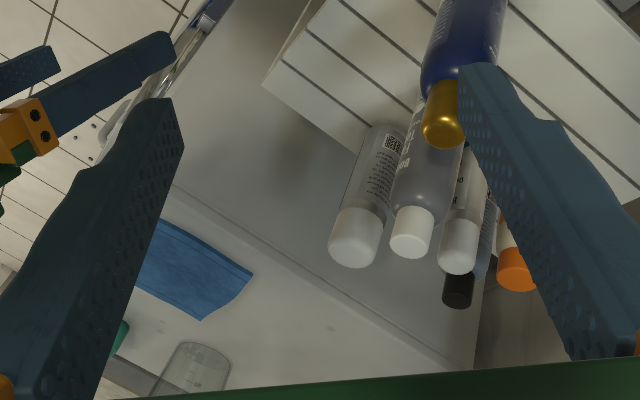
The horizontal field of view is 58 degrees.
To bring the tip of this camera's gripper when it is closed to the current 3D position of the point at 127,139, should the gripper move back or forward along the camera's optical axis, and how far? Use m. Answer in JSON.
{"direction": "back", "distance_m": 0.023}

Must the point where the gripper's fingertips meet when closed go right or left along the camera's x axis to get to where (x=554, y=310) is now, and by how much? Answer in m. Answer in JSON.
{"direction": "right", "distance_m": 0.042}

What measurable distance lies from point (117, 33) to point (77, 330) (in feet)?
5.679

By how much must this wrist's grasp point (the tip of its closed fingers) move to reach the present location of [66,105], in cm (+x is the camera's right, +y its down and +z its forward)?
(-10.9, -1.4, 8.2)

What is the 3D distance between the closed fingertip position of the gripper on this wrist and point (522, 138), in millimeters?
64

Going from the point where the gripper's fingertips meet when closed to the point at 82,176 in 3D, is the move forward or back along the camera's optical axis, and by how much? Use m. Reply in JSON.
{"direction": "back", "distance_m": 0.037}

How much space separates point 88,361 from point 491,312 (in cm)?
89.6

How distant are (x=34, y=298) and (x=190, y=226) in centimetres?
60.3

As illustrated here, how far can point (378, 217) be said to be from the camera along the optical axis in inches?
20.64

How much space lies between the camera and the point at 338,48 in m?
0.545

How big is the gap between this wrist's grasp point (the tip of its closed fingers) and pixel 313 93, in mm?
438

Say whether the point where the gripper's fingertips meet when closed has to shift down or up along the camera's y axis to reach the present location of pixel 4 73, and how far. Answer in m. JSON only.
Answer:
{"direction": "up", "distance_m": 0.045}

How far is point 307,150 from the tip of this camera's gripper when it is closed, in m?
0.642

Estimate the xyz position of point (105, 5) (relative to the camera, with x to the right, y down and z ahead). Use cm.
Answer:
(-59.7, -54.2, 159.3)

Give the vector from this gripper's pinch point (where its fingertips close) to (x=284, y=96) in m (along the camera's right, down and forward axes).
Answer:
(-0.037, -0.084, 0.445)

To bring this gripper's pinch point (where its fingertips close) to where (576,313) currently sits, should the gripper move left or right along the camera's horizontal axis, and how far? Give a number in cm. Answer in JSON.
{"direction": "right", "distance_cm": 4.1}

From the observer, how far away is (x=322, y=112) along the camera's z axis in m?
0.612

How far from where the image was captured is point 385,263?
0.796 meters

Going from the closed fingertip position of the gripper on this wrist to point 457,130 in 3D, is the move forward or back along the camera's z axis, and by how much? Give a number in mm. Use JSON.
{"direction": "forward", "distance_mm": 185}

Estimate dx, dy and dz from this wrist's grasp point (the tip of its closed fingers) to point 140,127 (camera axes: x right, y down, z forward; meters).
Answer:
(-0.045, 0.008, -0.019)
